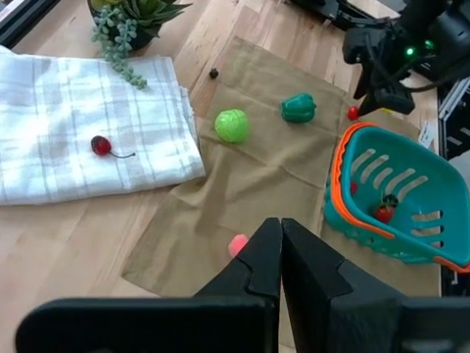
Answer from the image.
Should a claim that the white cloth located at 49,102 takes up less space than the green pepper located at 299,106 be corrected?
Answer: yes
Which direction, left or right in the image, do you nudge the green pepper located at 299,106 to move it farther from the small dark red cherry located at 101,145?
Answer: right
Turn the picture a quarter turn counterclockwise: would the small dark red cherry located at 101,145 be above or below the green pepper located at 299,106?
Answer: below
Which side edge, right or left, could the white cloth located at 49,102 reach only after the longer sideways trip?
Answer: right
